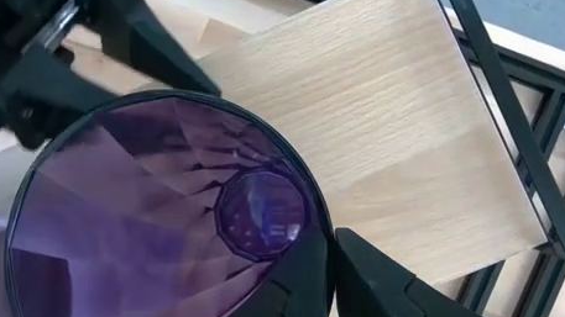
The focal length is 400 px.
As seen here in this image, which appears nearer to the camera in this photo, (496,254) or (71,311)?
(71,311)

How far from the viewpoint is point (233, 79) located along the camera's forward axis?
27.5 cm

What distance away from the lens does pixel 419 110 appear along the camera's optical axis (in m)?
0.255

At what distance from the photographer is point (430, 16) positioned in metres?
0.257

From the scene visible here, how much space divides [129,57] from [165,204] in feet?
0.358

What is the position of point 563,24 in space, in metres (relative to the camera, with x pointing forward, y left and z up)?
(1.168, -0.832, 0.400)

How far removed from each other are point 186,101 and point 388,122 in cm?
16.5

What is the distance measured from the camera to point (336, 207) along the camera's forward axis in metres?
0.259

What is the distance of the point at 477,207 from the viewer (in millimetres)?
246

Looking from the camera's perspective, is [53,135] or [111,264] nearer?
[111,264]

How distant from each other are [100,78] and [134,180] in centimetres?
34.9

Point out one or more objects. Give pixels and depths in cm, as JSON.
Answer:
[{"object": "shelf", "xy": [401, 116], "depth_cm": 25.7}, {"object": "tumbler", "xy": [160, 218], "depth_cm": 14.6}]

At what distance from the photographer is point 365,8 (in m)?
0.264

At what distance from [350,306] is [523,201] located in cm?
20.7

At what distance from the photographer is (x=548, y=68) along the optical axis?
36.4 cm

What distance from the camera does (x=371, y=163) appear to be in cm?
25.7

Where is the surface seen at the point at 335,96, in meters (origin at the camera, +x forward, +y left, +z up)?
(0.264, -0.035, 0.040)

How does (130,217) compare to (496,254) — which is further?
(496,254)
